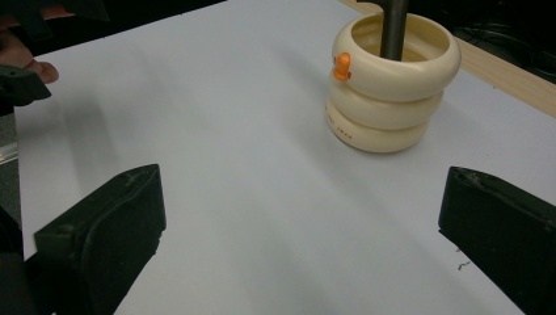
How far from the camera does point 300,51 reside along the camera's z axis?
39.8 cm

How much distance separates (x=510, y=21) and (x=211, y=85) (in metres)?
1.85

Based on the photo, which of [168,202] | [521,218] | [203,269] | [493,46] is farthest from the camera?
[493,46]

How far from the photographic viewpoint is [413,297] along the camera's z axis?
7.90 inches

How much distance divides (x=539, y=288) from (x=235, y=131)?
0.27 m

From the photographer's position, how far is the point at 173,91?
1.169 feet

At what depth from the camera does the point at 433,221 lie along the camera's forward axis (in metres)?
0.23

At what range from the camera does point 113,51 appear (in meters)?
0.42

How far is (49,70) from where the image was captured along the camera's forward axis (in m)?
0.28

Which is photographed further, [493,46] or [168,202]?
[493,46]

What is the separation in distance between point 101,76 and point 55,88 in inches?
2.27

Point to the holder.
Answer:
[390, 82]

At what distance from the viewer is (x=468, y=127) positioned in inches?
11.67

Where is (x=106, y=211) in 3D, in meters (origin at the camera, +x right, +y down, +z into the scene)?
(-0.036, 0.012, 0.060)

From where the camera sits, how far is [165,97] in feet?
1.14

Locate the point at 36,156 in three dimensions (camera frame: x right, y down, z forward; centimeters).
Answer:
(-25.4, 0.0, 29.8)

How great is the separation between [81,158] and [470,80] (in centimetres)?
45.0

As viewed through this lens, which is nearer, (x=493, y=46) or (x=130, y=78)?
(x=130, y=78)
